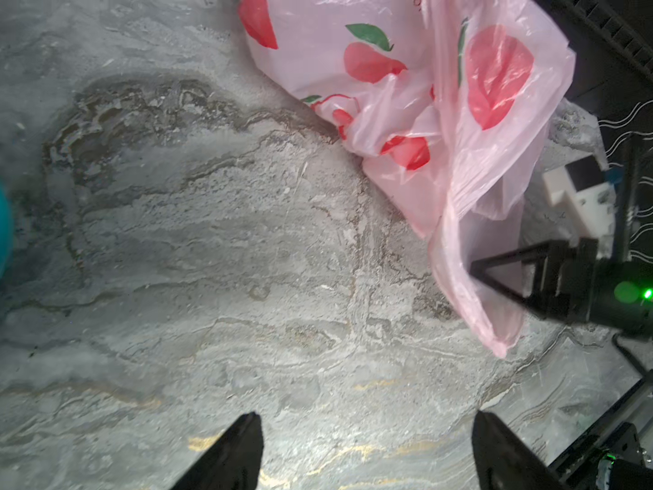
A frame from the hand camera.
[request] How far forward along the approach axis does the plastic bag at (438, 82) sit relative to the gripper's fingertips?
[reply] The gripper's remaining advance to be level with the plastic bag at (438, 82) is 165 mm.
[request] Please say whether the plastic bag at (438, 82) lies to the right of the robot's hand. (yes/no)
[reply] yes
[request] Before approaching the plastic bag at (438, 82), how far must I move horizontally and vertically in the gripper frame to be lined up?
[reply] In the gripper frame, pointing the fingers straight at the plastic bag at (438, 82) calls for a shift of 45 mm right and 94 mm up.
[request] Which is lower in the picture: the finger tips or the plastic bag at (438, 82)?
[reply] The finger tips are lower in the picture.
